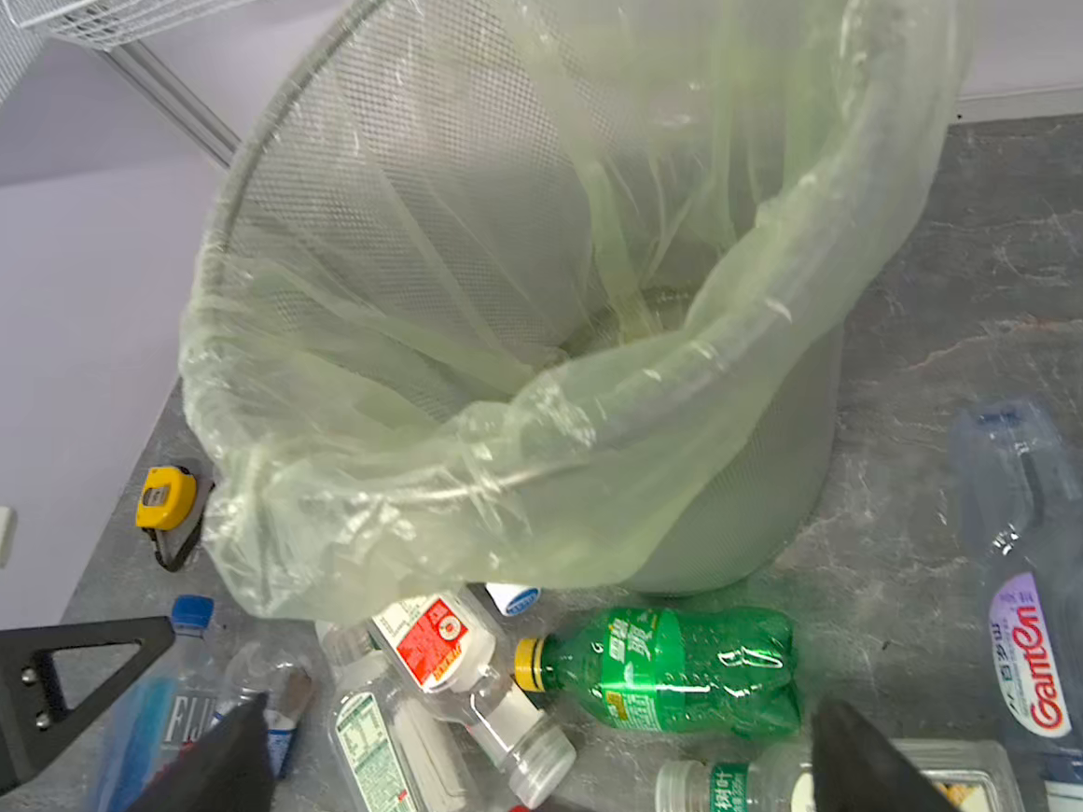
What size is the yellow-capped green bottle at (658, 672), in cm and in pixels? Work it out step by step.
Real size ≈ 15.8 cm
Opposite edges: (515, 672), (795, 672)
Size in the image = 795 − 515 = 280 px
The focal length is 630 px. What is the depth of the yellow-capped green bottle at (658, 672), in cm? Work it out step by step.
Distance = focal length × real size ÷ size in the image = 630 × 15.8 ÷ 280 = 35.5 cm
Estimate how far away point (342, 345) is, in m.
0.287
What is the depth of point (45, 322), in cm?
65.6
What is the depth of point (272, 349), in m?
0.244
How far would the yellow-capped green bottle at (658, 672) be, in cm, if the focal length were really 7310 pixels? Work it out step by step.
Distance = focal length × real size ÷ size in the image = 7310 × 15.8 ÷ 280 = 412.5 cm
